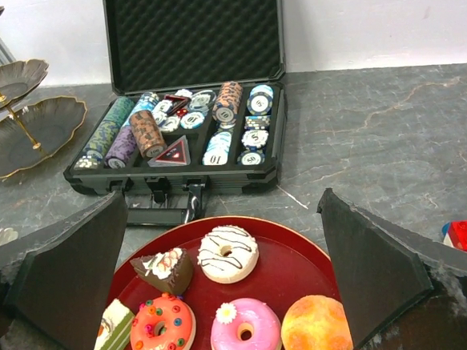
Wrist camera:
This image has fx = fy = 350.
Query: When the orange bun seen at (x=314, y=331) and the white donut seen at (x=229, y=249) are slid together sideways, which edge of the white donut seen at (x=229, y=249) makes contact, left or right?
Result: right
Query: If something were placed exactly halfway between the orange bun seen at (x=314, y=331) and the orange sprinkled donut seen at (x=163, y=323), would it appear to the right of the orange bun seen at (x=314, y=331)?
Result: no
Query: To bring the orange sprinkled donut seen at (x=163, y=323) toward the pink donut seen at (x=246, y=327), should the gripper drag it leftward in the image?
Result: no
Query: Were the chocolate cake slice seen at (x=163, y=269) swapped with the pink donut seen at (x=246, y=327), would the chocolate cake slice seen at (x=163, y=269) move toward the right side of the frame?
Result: yes
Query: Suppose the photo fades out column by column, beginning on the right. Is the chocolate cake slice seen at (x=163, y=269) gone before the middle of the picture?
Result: no
